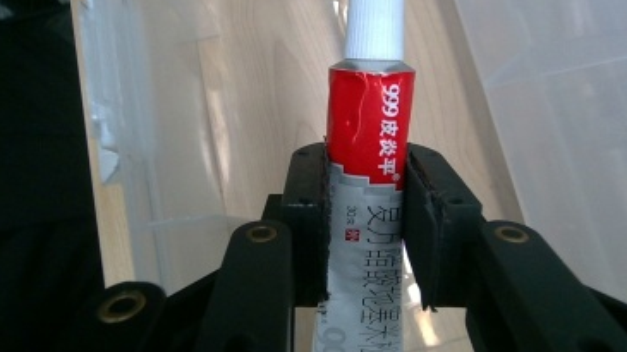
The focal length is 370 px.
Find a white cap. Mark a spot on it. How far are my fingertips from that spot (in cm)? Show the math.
Where the fingertips would meet: pixel (360, 172), depth ≈ 11.2 cm
White cap: pixel (377, 24), depth ≈ 9.1 cm
Ahead = object depth - fingertip depth = 9.1 - 11.2 = -2.1 cm
Right of the fingertips ≈ 0.2 cm
Down from the fingertips ≈ -3.7 cm
Straight-line distance = sqrt(ahead^2 + right^2 + down^2) = sqrt((-2.1)^2 + 0.2^2 + (-3.7)^2) = 4.3 cm
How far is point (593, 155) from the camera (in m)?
0.24
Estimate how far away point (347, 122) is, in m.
0.09
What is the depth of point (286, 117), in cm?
23.5
